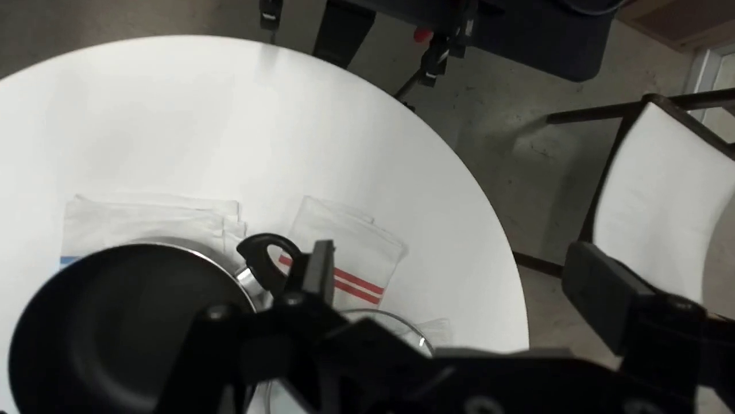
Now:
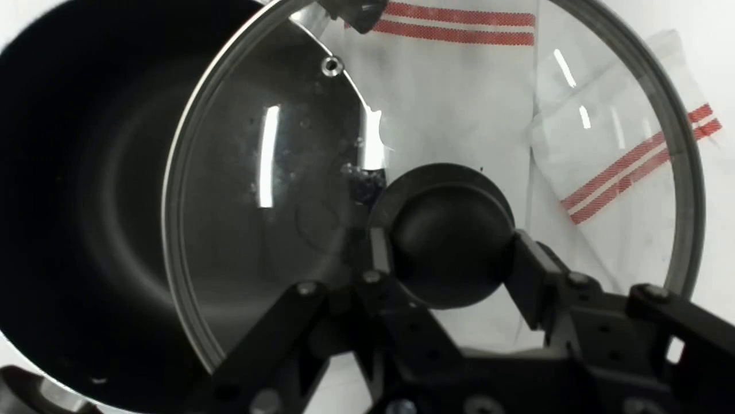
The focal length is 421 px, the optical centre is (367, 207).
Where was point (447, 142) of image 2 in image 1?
hidden
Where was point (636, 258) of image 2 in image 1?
out of view
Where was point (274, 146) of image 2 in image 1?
hidden
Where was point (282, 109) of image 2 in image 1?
hidden
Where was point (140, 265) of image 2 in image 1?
[101, 357]
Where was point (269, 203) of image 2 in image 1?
hidden
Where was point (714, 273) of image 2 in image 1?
out of view
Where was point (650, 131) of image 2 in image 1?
hidden
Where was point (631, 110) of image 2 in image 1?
hidden
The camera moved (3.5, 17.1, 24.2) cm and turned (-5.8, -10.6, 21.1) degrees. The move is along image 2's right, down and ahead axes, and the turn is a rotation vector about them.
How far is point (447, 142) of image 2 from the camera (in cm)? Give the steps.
Match in image 1: hidden, so can't triangulate
Depth ~ 34.1 cm
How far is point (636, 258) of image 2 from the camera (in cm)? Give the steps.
Match in image 1: out of view, so can't triangulate
Depth ~ 35.5 cm
